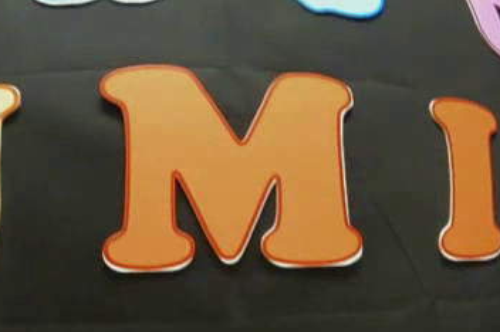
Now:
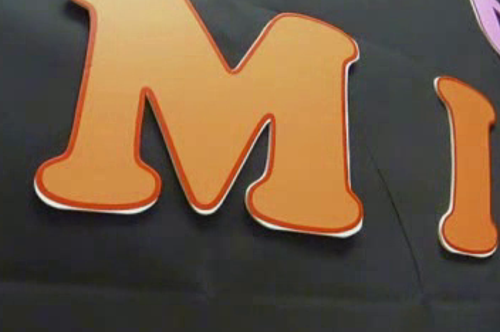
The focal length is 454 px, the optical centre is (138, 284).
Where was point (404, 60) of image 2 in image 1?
[399, 90]
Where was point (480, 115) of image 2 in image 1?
[480, 127]
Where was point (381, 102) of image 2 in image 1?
[377, 139]
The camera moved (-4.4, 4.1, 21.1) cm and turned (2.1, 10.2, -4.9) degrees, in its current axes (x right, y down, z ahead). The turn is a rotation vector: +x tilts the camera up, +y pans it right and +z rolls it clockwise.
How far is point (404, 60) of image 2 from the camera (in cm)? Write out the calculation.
Match in image 1: (399, 90)
Lens distortion: too large to triangulate
Depth by eye: about 52.5 cm
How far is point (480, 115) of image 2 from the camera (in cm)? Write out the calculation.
Match in image 1: (480, 127)
Lens distortion: too large to triangulate
Depth by eye: about 56.8 cm
